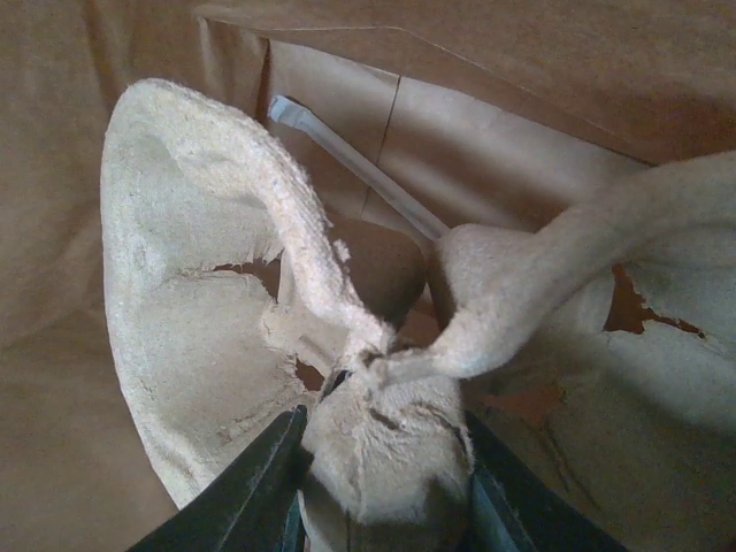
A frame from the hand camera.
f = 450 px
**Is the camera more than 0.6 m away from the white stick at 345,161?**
No

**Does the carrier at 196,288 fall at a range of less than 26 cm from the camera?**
Yes

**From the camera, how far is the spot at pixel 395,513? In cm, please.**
7.2 cm

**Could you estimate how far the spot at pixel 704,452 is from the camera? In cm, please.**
11.7 cm

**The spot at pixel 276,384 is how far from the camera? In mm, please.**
130 mm

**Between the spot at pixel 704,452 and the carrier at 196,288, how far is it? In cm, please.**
14.6 cm

